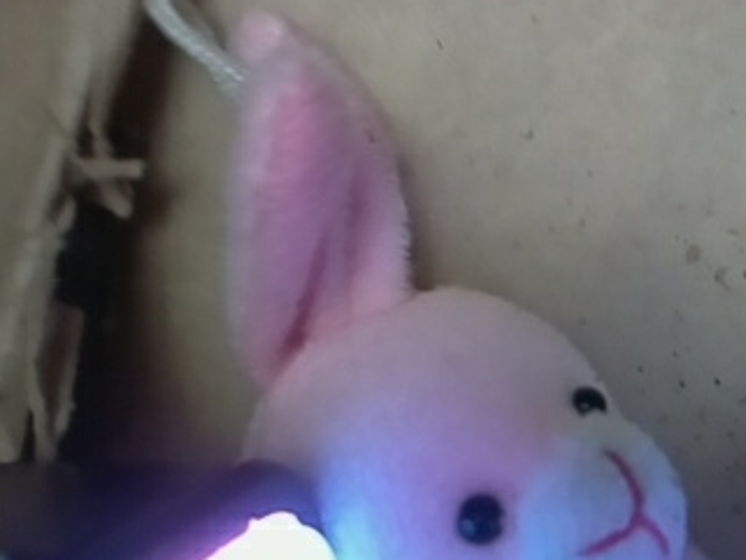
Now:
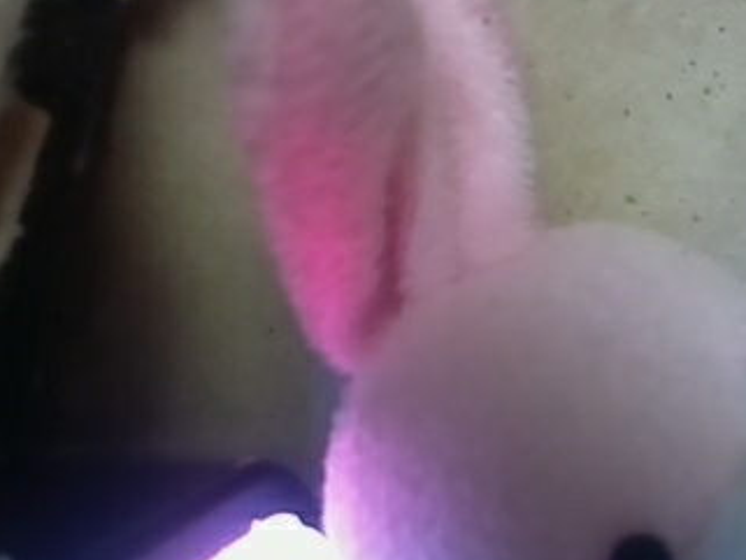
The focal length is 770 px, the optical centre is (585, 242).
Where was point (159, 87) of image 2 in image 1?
[164, 258]
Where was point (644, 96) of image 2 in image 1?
[531, 235]
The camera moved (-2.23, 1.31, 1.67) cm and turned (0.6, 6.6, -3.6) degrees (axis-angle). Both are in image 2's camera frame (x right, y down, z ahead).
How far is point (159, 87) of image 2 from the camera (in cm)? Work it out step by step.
In image 1: (164, 258)
Lens distortion: too large to triangulate
Depth by eye ~ 6.6 cm
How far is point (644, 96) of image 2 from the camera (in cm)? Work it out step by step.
In image 1: (531, 235)
Lens distortion: small
Without the rotation = (531, 235) rotated by (-0.6, -6.6, 3.6) degrees = (441, 237)
Disparity in x = 441 - 644 = -203 px
Pixels from centre = 441 - 585 = -144 px
Depth = (focal length * move right - pixels from centre * move ahead) / disparity = (770 * (-2.23) - (-144) * 1.67) / (-203) = (-1717.1 - (-240.48)) / (-203) = -1476.62 / (-203) = 7.3 cm
